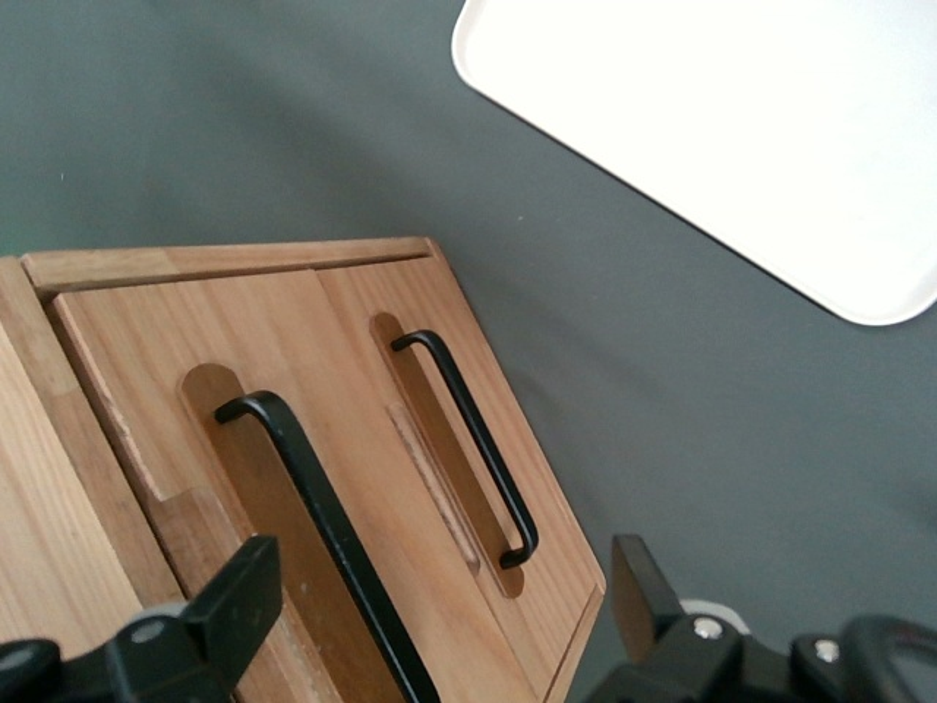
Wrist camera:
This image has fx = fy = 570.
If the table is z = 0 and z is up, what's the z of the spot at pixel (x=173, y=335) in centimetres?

28.3 cm.

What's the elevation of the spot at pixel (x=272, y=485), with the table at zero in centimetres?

27.6 cm.

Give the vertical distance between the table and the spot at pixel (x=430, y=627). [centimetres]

22.5 cm.

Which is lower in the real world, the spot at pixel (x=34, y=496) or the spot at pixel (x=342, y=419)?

The spot at pixel (x=342, y=419).

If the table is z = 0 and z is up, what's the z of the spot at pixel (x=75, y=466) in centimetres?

34.2 cm.

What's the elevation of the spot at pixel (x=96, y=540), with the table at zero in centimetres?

34.4 cm.

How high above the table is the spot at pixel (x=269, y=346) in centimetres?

23.5 cm.

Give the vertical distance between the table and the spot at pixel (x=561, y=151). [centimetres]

0.0 cm.

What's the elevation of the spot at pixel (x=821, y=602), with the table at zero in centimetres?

0.0 cm.

